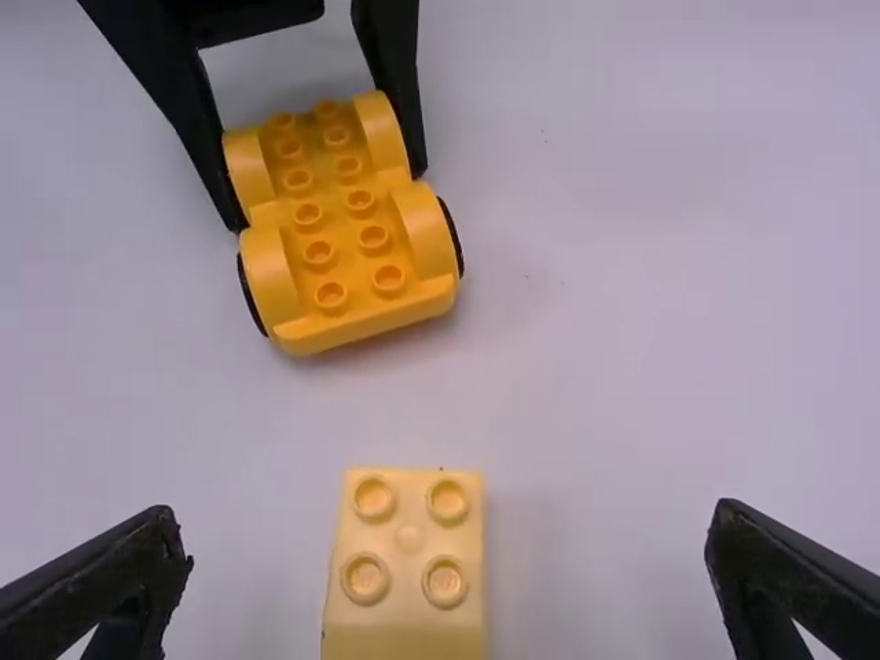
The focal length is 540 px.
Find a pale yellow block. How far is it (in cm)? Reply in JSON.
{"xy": [407, 576], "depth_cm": 10.8}
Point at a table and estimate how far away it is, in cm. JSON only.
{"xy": [618, 332], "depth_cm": 16.6}
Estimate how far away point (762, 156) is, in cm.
21.0
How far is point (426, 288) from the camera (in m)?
0.150
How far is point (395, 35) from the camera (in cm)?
16.9
